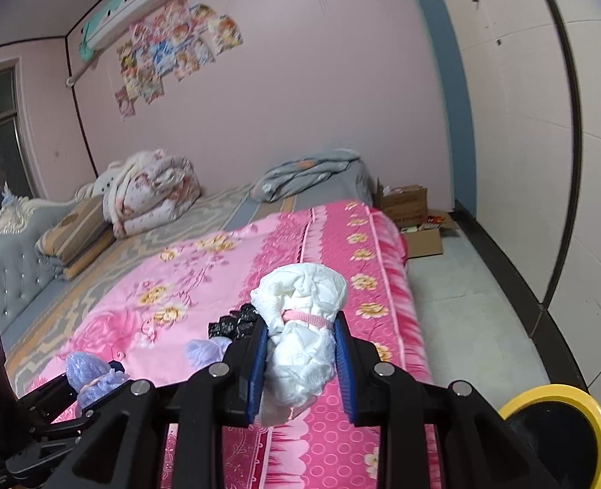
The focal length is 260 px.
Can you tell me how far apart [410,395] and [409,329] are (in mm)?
389

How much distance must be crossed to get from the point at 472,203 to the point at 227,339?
1.497 meters

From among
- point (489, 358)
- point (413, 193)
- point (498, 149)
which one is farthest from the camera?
point (413, 193)

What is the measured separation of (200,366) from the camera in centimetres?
35.4

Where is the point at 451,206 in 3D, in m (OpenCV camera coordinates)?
(1.089, -0.282, 1.659)

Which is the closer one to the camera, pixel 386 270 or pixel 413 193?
pixel 386 270

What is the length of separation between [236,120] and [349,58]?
0.860 m

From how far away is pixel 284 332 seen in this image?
10.1 centimetres

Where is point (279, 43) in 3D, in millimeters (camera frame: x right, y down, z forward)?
(-137, -1284, 1315)

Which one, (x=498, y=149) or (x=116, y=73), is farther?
(x=116, y=73)

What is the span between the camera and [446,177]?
5.150 ft

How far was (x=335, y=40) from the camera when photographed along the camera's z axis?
1.258 m

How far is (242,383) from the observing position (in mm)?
73

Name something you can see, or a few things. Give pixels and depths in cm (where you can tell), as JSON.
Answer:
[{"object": "yellow-rimmed bin", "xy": [557, 441]}, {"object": "white plastic wad", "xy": [301, 342], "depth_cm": 9.8}]

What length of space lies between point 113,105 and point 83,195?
829 millimetres

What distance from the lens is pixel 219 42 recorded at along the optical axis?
1336 mm

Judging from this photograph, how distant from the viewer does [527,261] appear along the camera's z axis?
0.768 metres

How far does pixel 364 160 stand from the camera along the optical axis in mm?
1629
